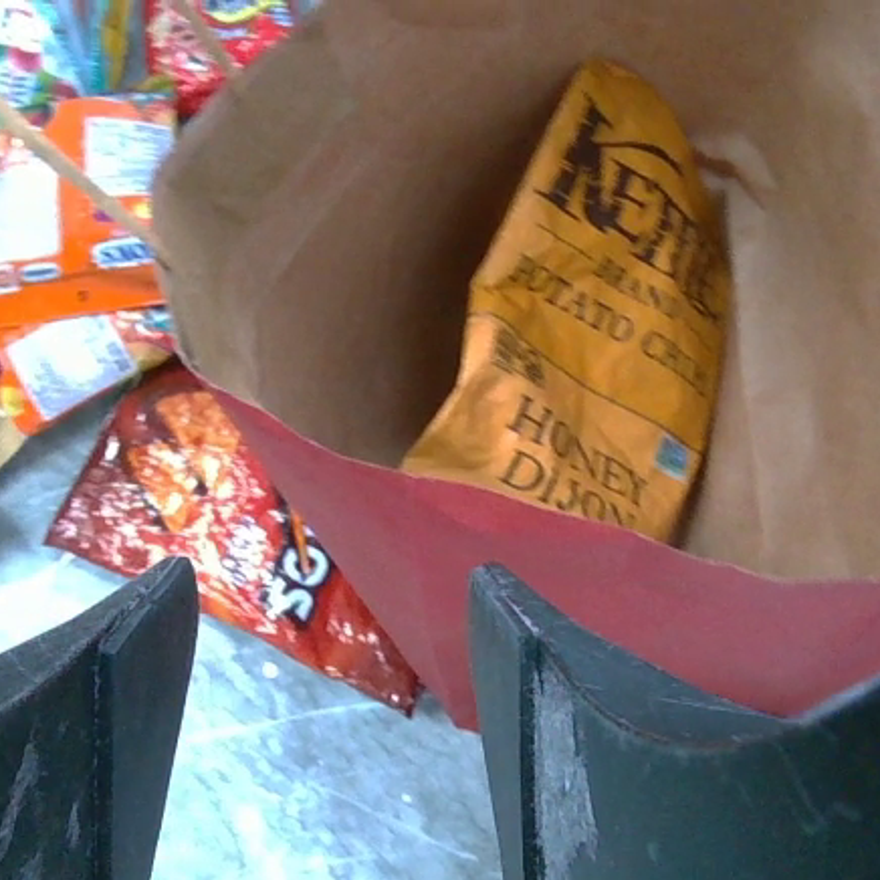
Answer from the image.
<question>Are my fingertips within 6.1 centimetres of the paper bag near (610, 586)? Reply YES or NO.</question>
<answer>NO</answer>
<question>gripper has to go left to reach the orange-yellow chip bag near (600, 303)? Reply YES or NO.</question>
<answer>NO</answer>
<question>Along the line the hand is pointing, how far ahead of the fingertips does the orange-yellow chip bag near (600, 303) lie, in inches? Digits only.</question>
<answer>9.1</answer>
